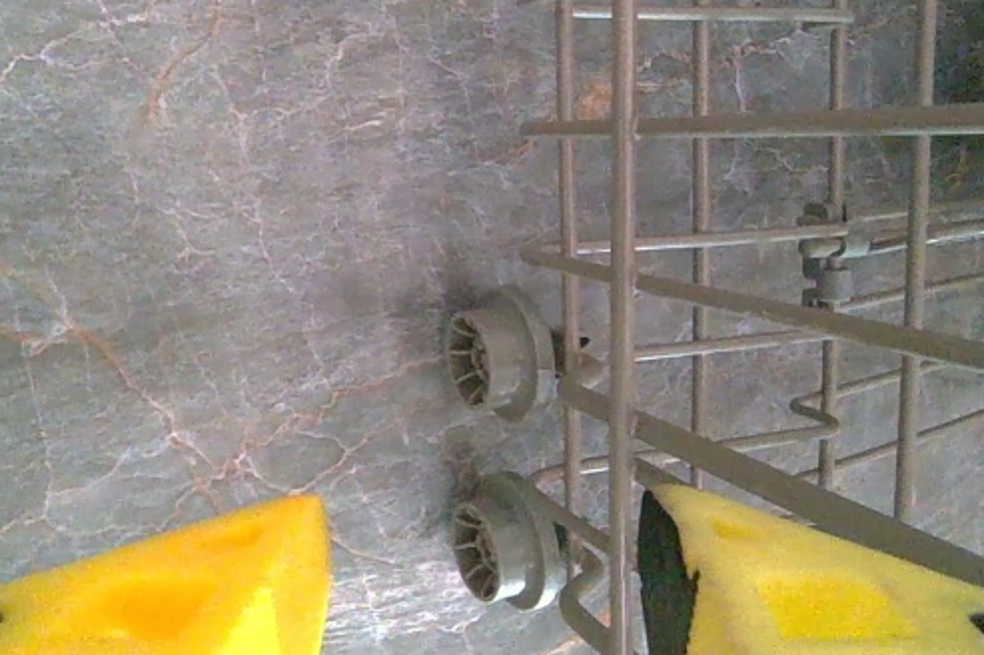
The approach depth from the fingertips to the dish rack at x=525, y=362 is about 9.5 cm.
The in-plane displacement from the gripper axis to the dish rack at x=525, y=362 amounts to 1.1 cm right and 4.2 cm down.
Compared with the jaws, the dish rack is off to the right.
